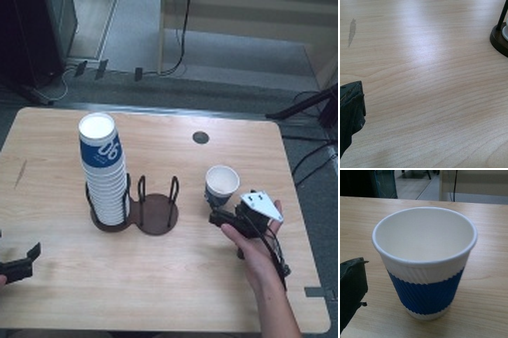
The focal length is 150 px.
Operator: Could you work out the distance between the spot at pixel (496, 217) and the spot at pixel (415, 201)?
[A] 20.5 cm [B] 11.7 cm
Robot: A
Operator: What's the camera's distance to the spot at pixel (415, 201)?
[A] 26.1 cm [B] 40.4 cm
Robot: B
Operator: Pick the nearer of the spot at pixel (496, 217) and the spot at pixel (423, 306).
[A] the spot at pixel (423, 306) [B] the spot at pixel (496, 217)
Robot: A
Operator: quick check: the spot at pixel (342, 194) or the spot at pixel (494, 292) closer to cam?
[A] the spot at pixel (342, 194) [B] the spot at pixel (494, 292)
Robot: B
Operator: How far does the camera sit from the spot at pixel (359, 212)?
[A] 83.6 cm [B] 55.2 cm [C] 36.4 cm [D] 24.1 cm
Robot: C
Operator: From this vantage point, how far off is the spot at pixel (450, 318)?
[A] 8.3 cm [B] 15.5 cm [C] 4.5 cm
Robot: B
